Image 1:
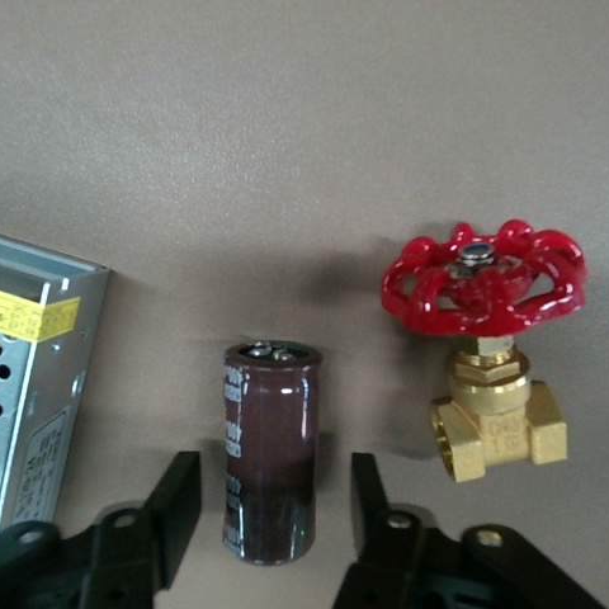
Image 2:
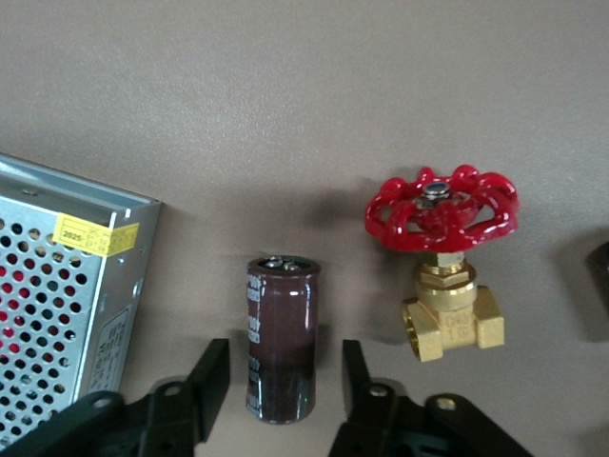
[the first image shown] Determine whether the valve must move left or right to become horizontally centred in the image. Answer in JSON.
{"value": "left"}
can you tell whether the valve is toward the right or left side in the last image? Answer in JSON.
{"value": "right"}
